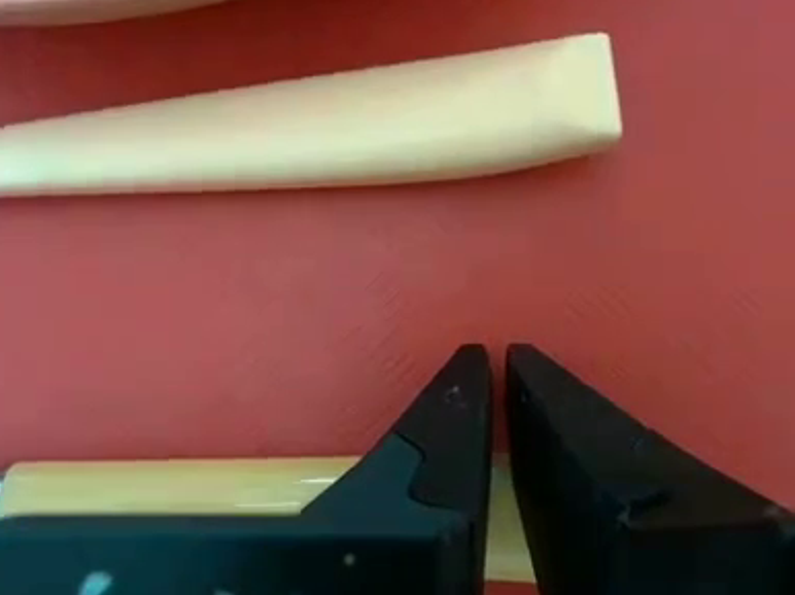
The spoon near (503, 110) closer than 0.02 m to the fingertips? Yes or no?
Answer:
No
